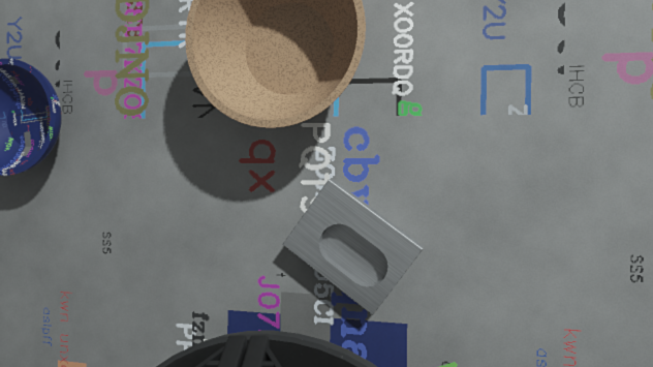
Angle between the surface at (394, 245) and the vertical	90 degrees
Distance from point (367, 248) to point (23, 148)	11 inches
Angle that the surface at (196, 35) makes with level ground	73 degrees
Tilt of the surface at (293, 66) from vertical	90 degrees
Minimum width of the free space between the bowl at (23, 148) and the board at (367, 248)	7 inches
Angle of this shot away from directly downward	12 degrees
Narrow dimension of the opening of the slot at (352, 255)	1 inch
